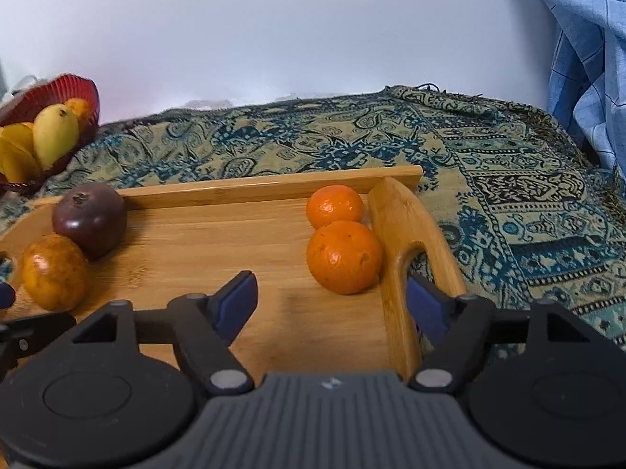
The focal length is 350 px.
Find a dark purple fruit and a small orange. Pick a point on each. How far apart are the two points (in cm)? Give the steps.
Dark purple fruit: at (91, 213), depth ≈ 21.6 cm
Small orange: at (343, 253), depth ≈ 18.4 cm
Gap in the image plane ≈ 18.6 cm
Depth gap = 21.6 - 18.4 = 3.2 cm
Total distance = √(gap in the image plane² + depth gap²) = √(18.6² + 3.2²) = 18.9 cm
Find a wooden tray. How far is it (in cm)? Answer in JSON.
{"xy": [191, 236], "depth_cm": 24.6}
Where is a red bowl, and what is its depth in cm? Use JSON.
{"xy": [65, 87], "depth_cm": 43.7}
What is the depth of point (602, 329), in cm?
16.5
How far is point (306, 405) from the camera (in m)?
0.050
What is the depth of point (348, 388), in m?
0.055
